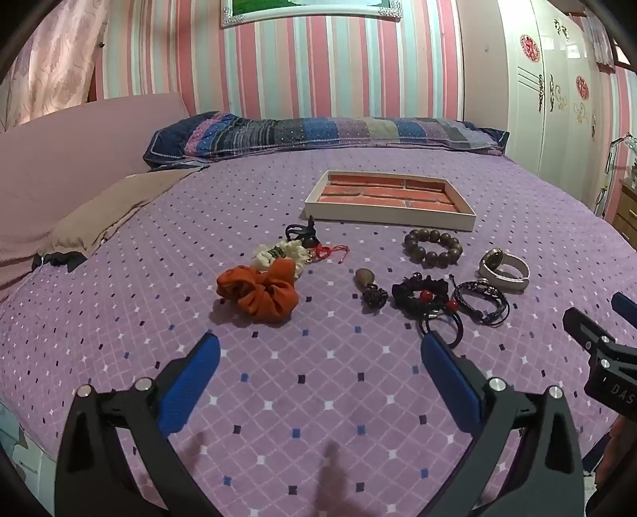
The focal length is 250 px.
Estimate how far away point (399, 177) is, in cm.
60.6
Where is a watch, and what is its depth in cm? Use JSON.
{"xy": [496, 257], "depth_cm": 28.4}
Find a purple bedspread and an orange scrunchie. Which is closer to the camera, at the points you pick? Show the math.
Purple bedspread: pixel (366, 438), depth ≈ 15.6 cm
Orange scrunchie: pixel (266, 295), depth ≈ 24.6 cm
Compare the depths: 15.6 < 24.6
Closer: purple bedspread
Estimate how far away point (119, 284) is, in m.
0.313
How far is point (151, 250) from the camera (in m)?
0.407
